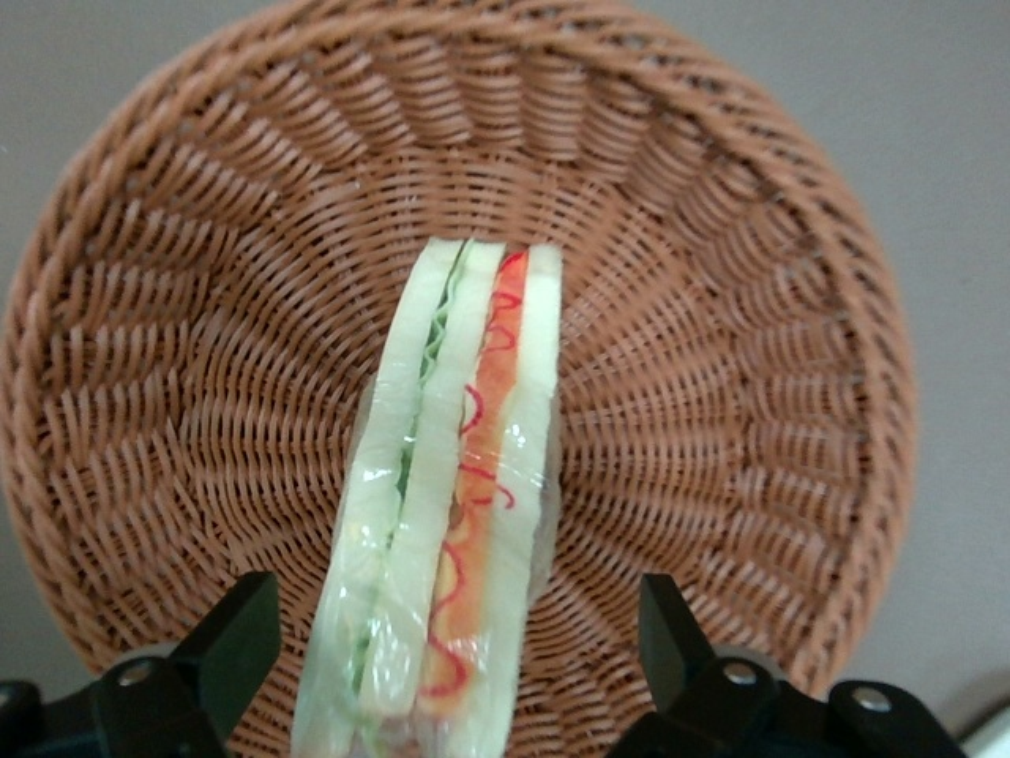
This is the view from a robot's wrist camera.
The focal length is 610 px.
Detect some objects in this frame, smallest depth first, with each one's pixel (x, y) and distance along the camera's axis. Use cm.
- wrapped sandwich: [447, 515], 15.1 cm
- brown wicker basket: [199, 311], 23.0 cm

